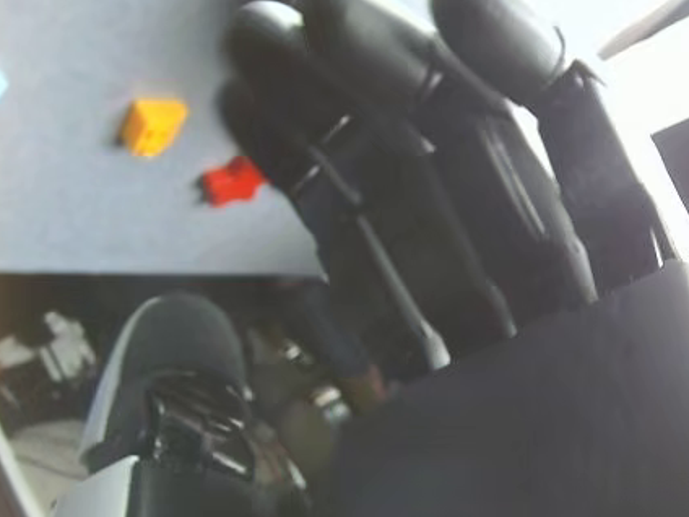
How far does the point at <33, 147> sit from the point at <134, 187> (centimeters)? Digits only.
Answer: 9.4
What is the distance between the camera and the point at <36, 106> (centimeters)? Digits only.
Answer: 32.9
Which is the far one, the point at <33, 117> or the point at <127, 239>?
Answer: point at <127, 239>
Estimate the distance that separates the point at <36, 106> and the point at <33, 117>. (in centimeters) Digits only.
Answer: 0.9
